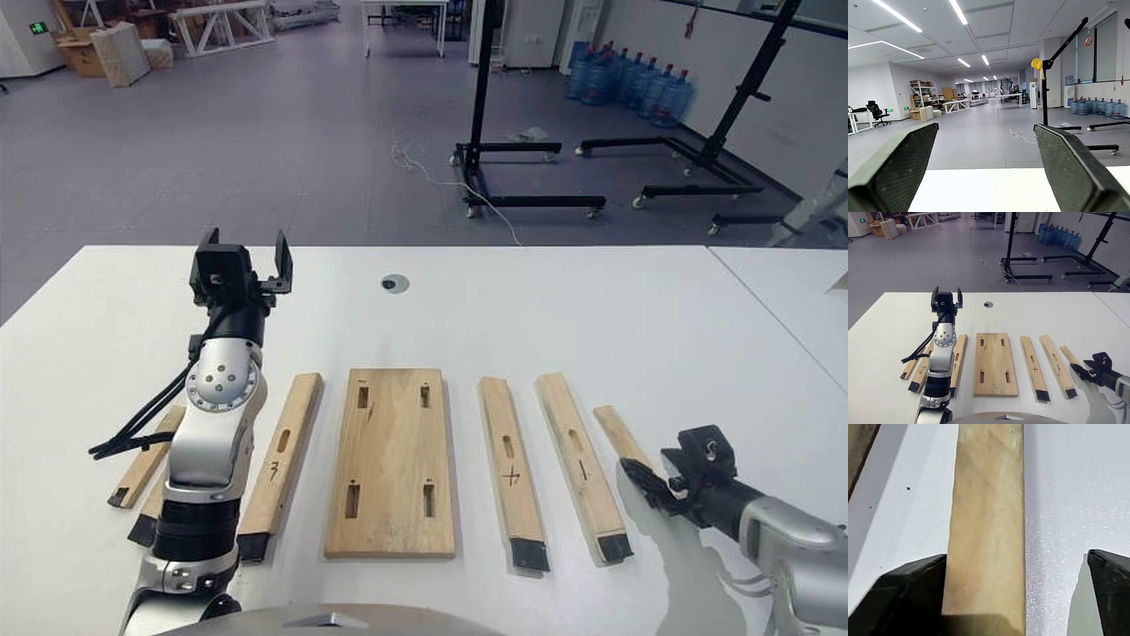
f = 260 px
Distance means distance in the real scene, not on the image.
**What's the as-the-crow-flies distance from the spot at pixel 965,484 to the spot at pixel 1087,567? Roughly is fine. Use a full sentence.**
Measured in 3D, the distance from the spot at pixel 965,484 to the spot at pixel 1087,567 is 6 cm.

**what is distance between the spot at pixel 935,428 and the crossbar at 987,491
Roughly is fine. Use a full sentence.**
Going straight from the spot at pixel 935,428 to the crossbar at 987,491 covers 7 cm.

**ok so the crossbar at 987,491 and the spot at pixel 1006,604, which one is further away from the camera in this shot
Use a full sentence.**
As for the crossbar at 987,491 and the spot at pixel 1006,604, the farther away is the crossbar at 987,491.

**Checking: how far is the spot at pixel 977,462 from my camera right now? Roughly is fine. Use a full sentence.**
The distance between the lens and the spot at pixel 977,462 is 11 cm.

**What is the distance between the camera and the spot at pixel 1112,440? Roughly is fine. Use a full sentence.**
The spot at pixel 1112,440 appears at a camera distance of 13 cm.

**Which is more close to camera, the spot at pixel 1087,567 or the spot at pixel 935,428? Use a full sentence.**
Between the spot at pixel 1087,567 and the spot at pixel 935,428, the one closer to the camera is the spot at pixel 1087,567.

